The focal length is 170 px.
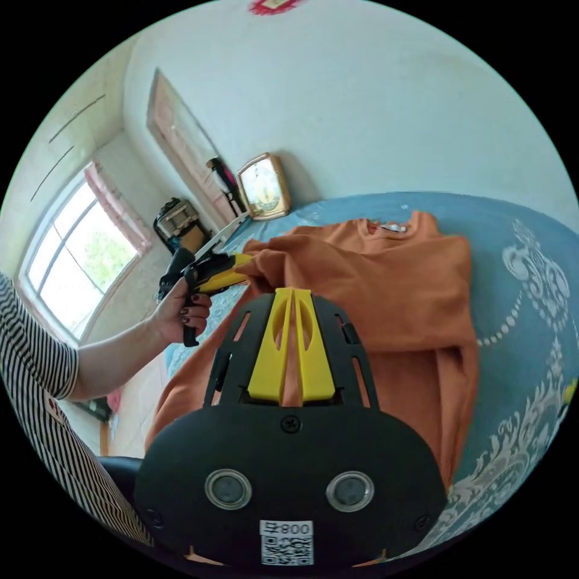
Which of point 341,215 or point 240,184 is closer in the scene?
point 341,215

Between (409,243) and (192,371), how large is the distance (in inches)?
21.88

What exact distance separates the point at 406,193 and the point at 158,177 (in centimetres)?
294.0

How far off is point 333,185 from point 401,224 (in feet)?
1.277

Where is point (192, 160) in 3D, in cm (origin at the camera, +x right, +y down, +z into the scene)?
(-86.3, -117.9, 105.0)

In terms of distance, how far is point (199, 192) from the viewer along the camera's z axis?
1441mm

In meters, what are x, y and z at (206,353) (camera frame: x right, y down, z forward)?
(-0.202, 0.138, 0.361)

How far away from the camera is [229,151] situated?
736 mm

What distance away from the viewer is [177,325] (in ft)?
0.738

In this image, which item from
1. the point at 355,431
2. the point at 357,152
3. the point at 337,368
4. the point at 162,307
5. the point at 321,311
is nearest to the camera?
the point at 355,431

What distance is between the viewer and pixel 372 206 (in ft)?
1.481

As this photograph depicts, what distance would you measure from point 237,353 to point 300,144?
2.526 ft

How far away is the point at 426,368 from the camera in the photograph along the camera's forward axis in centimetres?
14.6

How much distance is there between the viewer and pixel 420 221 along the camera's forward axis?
28.7 centimetres

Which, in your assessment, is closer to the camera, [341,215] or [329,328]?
[329,328]

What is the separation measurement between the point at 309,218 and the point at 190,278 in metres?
0.523

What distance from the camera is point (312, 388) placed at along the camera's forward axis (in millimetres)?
61

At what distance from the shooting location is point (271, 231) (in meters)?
0.706

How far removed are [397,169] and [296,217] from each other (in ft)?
1.433

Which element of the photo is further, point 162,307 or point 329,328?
point 162,307

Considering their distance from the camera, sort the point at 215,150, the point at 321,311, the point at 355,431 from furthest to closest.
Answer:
1. the point at 215,150
2. the point at 321,311
3. the point at 355,431

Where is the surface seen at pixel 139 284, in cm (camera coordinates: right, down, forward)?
(-234.0, -15.8, 198.6)

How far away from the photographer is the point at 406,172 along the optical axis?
1.235 ft
